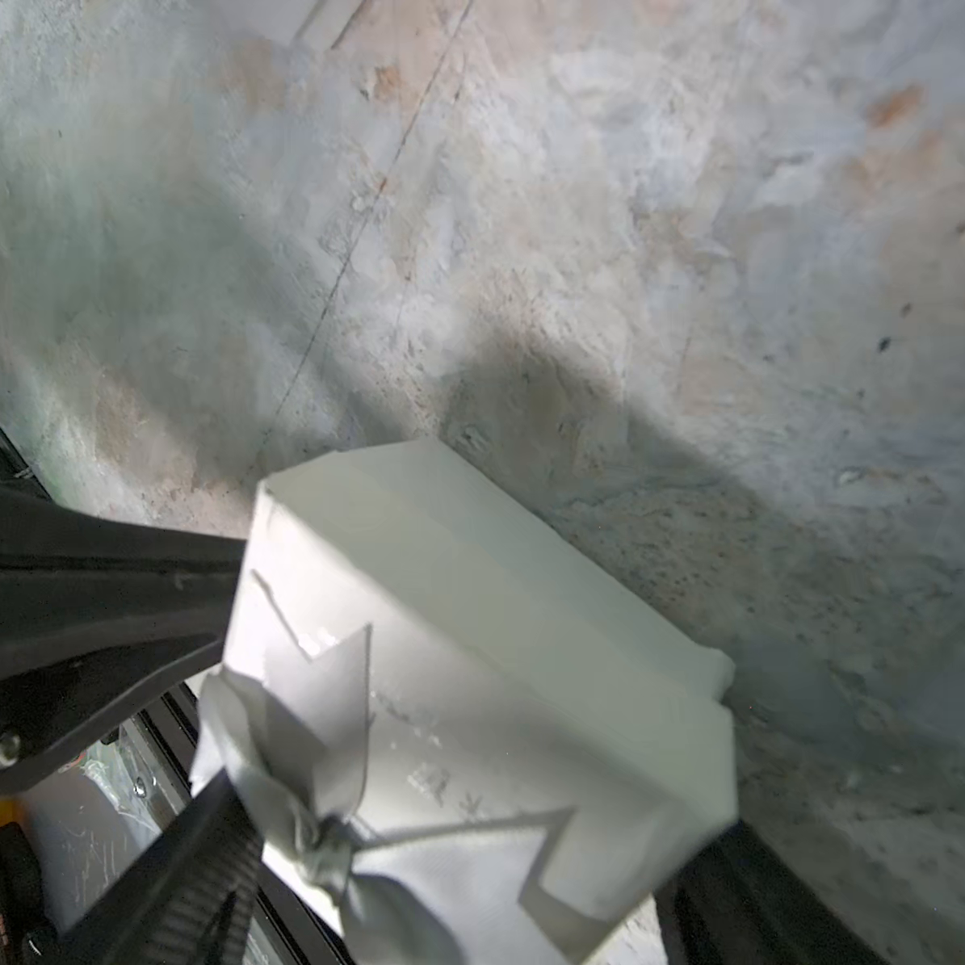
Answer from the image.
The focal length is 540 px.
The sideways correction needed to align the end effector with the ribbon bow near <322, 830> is 19mm left.
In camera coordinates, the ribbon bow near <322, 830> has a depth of 85mm.
